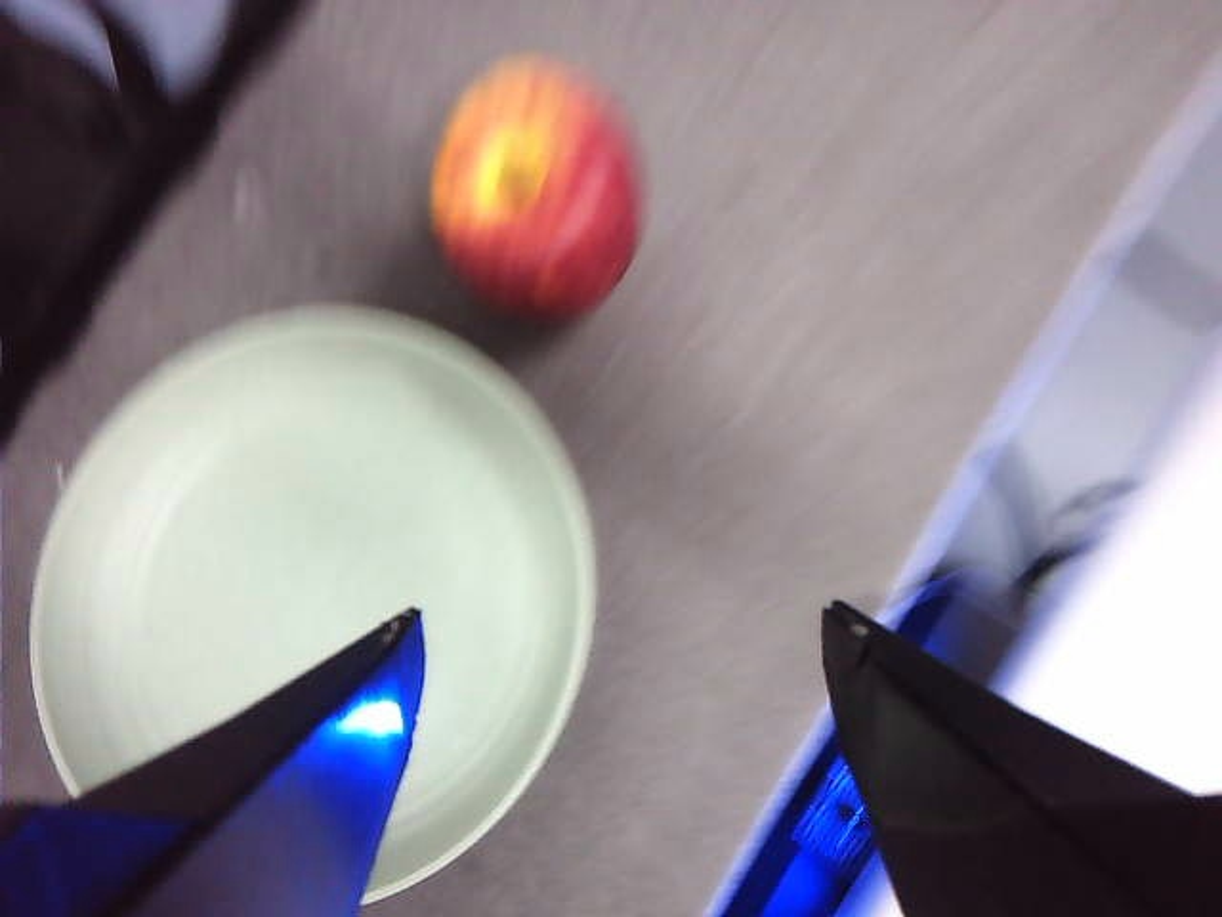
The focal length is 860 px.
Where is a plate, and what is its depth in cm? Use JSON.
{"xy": [329, 469], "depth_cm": 32.1}
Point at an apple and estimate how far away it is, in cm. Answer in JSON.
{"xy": [537, 190], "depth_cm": 26.0}
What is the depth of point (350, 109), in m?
0.34
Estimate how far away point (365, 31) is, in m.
0.34
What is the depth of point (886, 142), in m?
0.32
